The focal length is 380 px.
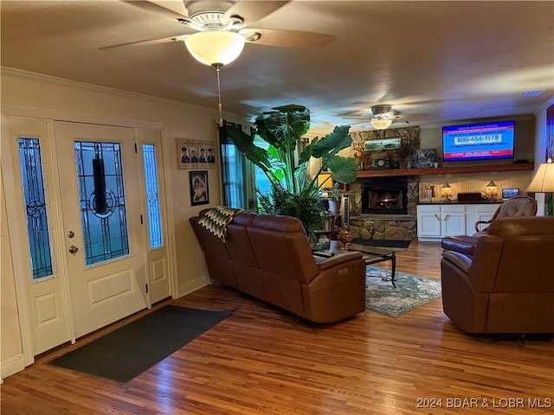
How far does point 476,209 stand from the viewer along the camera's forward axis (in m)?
7.13

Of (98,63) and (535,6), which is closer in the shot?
(535,6)

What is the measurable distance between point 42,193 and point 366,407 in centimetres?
305

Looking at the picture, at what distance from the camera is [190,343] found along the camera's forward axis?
3.36 metres

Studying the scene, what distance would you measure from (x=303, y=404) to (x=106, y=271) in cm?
244

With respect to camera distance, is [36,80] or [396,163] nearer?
[36,80]

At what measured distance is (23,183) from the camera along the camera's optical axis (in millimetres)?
3070

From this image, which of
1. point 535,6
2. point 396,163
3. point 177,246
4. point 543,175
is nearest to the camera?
point 535,6

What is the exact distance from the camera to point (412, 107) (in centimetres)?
547

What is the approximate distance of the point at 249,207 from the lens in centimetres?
604

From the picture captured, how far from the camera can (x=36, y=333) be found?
316 centimetres

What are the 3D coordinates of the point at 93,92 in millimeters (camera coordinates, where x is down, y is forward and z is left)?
(-1122, 3645, 1778)

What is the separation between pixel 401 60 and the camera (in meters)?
3.10

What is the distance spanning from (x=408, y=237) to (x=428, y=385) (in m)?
5.52

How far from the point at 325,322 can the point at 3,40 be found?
3246 millimetres

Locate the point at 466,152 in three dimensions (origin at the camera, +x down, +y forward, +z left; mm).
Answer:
(-1084, 7402, -3731)

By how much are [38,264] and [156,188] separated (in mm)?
1548

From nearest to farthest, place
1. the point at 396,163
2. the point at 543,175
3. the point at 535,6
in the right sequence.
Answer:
1. the point at 535,6
2. the point at 543,175
3. the point at 396,163

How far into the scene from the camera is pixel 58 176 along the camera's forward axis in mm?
3330

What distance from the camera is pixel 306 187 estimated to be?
5.74m

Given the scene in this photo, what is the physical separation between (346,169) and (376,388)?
3.49 metres

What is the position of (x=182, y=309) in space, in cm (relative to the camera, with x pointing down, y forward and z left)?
(116, 426, 108)
